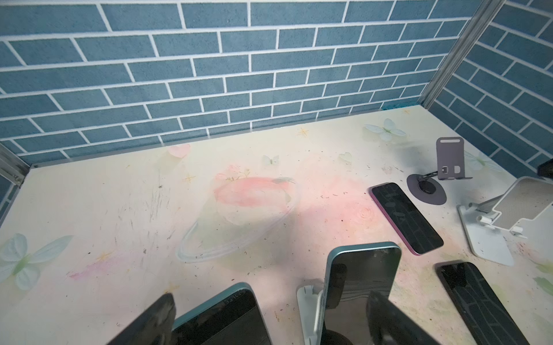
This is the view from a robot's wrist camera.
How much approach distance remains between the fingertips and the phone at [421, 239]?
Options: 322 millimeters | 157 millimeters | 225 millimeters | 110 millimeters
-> 225 millimeters
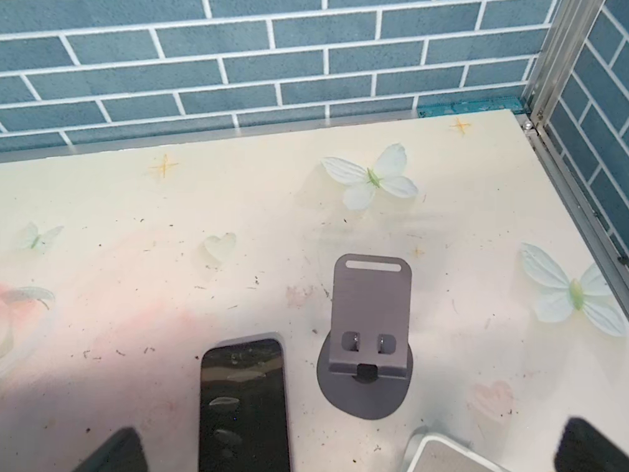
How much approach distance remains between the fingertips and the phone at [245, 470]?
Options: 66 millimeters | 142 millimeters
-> 142 millimeters
